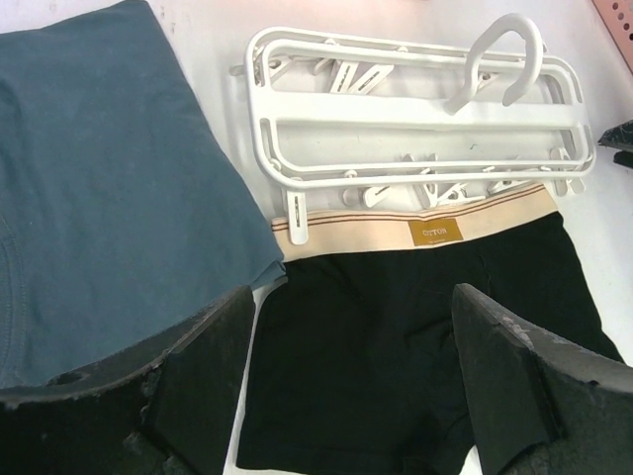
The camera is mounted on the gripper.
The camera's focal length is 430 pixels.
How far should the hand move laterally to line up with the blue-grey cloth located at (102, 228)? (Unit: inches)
7 inches left
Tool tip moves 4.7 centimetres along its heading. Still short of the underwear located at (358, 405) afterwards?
no
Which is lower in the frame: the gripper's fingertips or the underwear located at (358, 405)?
the underwear located at (358, 405)
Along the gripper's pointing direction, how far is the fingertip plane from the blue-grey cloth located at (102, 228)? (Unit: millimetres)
around 105 millimetres
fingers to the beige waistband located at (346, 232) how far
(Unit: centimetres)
around 20 centimetres
